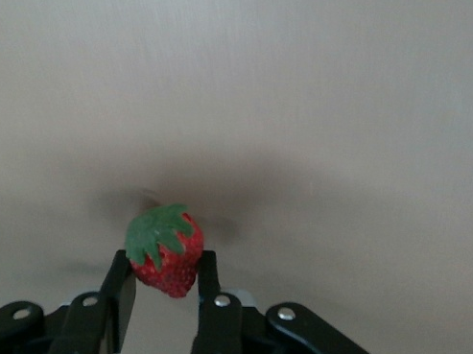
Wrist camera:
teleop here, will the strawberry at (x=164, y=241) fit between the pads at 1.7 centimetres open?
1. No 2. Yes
1
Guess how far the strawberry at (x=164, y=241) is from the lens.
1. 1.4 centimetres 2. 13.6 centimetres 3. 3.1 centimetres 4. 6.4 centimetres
2
